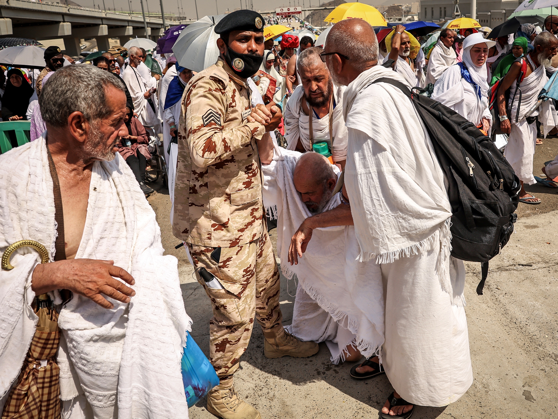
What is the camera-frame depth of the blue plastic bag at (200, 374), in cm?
188.8
